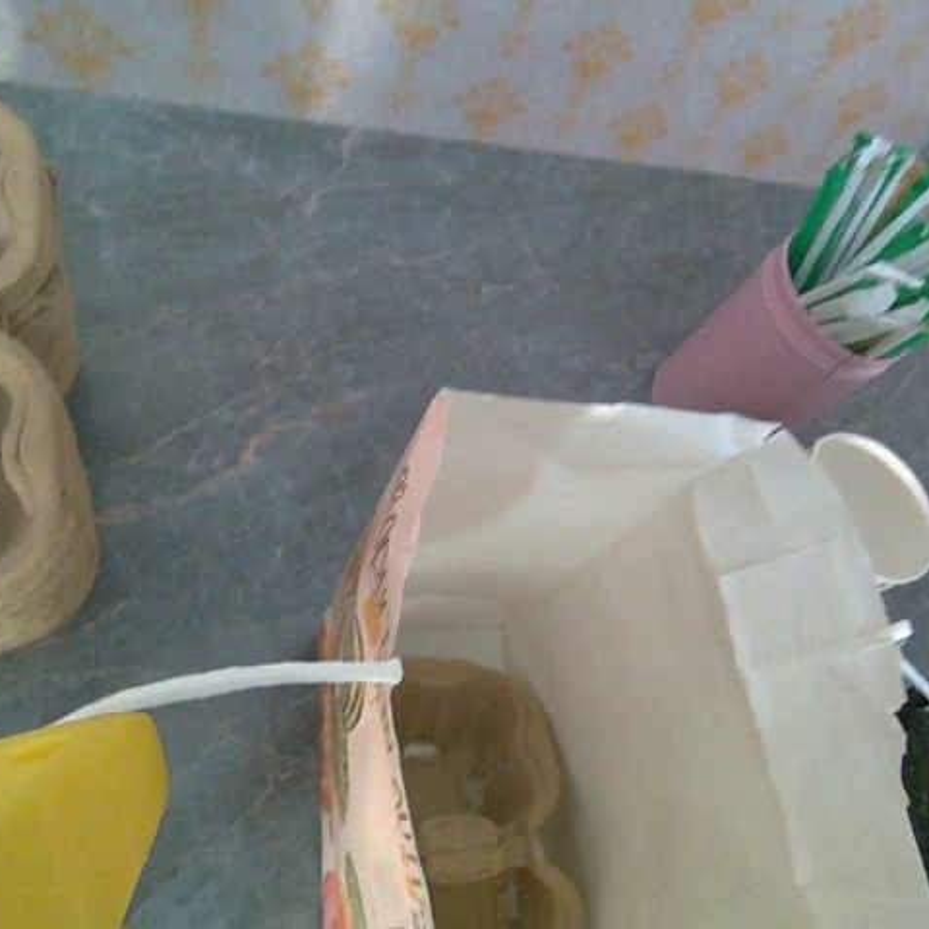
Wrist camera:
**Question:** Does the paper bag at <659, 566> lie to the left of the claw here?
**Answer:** Nope

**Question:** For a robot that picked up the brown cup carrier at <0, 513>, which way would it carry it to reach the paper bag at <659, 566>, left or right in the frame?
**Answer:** Right

